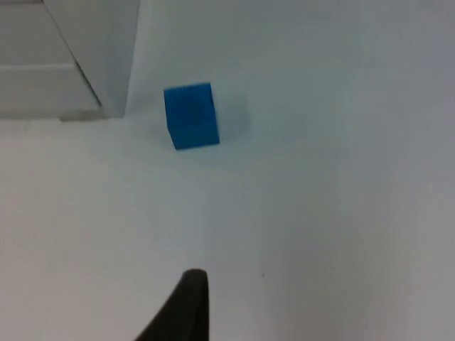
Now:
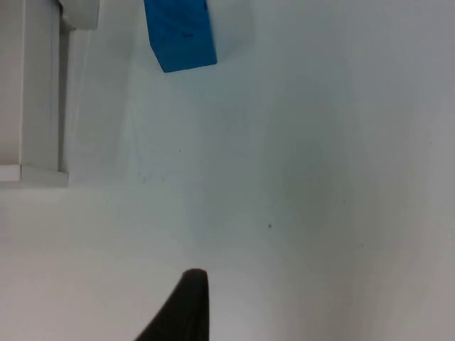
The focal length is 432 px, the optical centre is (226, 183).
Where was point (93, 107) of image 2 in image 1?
[116, 178]
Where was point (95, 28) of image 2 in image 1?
[122, 116]
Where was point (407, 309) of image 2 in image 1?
out of view
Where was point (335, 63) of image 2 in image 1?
[317, 144]
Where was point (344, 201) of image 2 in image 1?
[328, 257]
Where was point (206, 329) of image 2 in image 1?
on the gripper
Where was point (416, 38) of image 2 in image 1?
[383, 125]
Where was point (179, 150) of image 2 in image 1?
[187, 213]
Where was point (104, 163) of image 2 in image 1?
[123, 223]
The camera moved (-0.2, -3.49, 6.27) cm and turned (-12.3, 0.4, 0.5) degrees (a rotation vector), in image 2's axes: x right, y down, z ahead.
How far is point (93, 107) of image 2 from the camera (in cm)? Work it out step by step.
Match in image 1: (116, 178)
Lens distortion: small
Without the rotation = (116, 178) rotated by (12.3, -0.4, -0.5) degrees = (109, 84)
Parallax in y = 84 - 107 = -23 px
Pixels from centre = 84 - 183 = -99 px
Depth = (focal length * move down - pixels from centre * move ahead) / parallax = (432 * (-3.49) - (-99) * 6.27) / (-23) = (-1507.68 - (-620.73)) / (-23) = -886.95 / (-23) = 38.6 cm
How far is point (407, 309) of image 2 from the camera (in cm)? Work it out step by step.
Match in image 1: out of view, so can't triangulate
Depth by eye ≈ 33.3 cm
